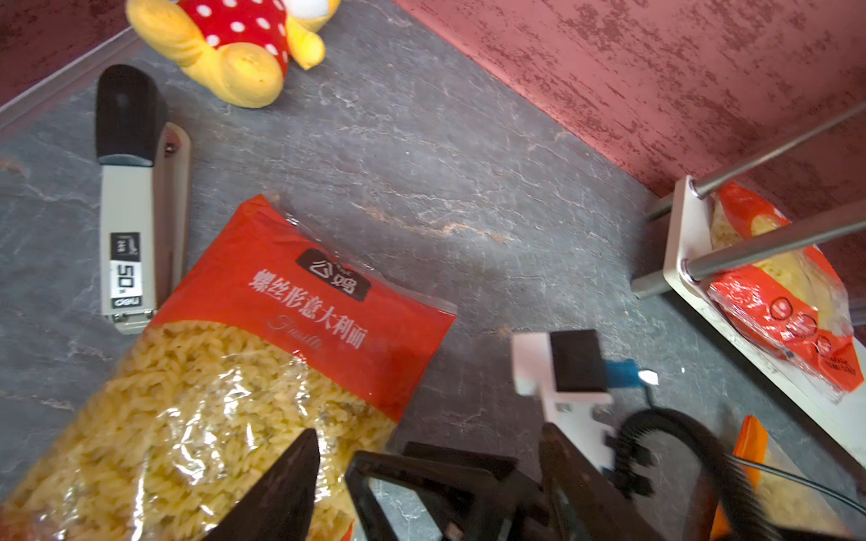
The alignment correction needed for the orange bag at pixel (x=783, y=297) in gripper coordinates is 36.3cm to the right and 7.6cm down.
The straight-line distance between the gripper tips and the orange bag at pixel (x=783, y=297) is 42.0cm.
